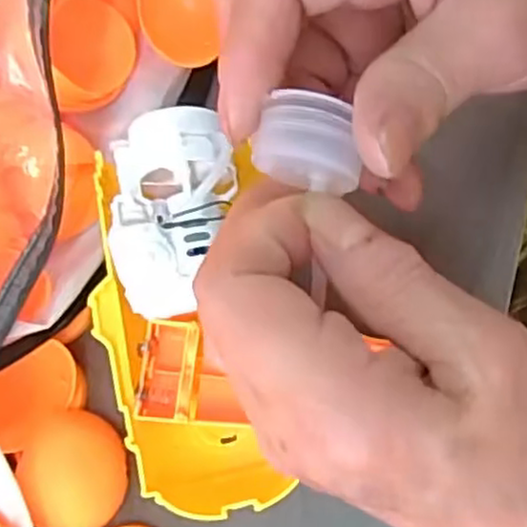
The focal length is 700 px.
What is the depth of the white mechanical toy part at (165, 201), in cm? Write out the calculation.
Edge pixels: (178, 106), (164, 321)
Real span ≈ 7.5 cm
Span in pixels = √((178 − 164)² + (321 − 106)²) = 215 px
Distance = focal length × real span ÷ span in pixels = 700 × 7.5 ÷ 215 = 24.4 cm
